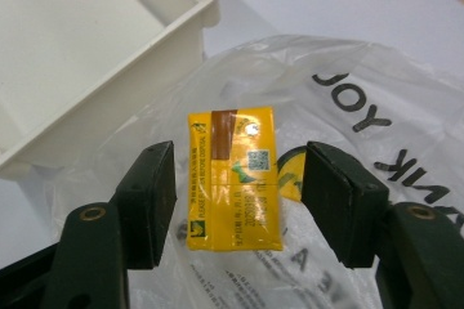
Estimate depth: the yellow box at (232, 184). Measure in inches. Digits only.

4.7

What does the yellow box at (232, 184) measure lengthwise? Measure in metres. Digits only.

0.062

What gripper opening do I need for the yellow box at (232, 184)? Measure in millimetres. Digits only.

38

